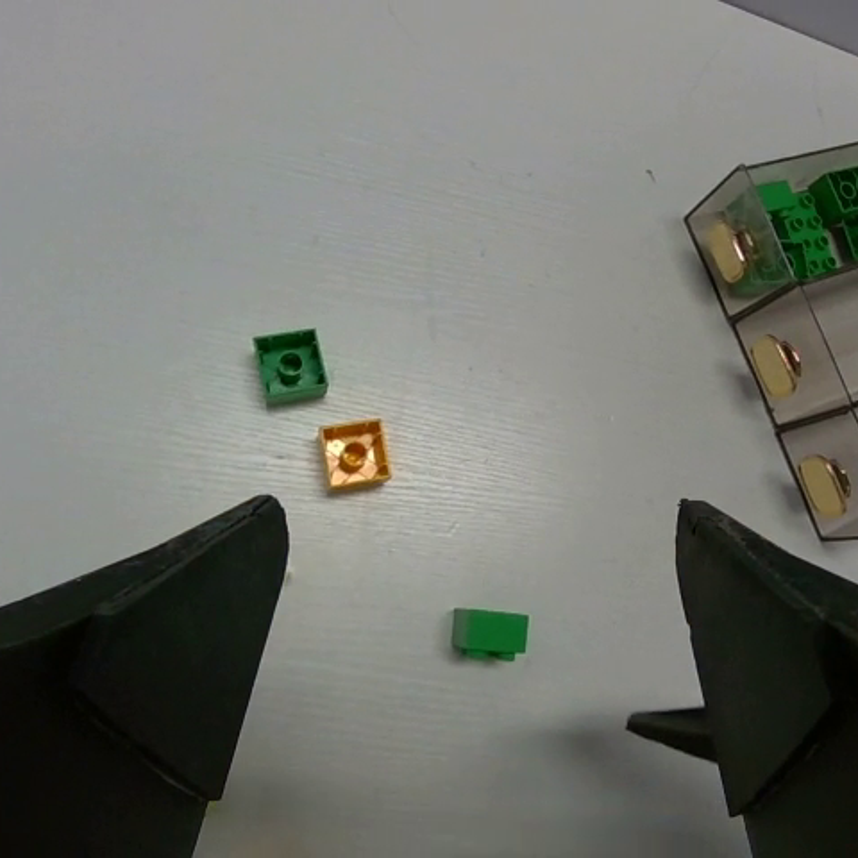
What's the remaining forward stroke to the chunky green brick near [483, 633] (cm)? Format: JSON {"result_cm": 6.3}
